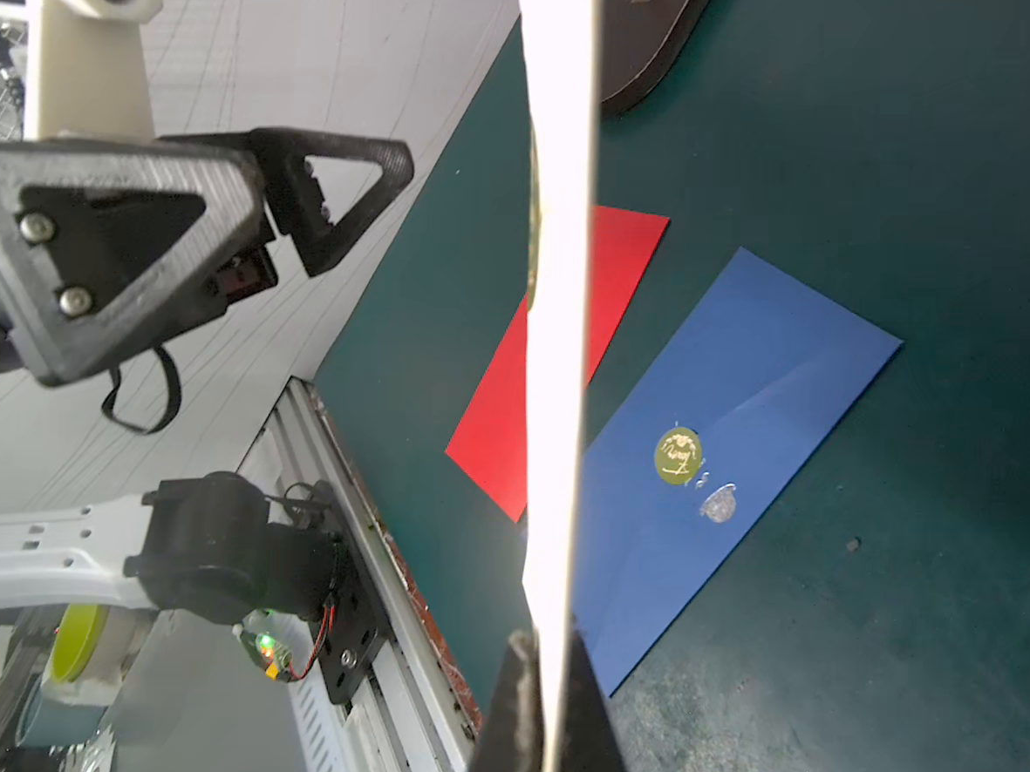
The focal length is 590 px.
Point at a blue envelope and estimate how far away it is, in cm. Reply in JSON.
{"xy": [770, 360], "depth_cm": 31.1}
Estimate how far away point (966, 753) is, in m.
0.204
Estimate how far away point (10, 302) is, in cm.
15.1
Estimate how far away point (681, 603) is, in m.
0.291
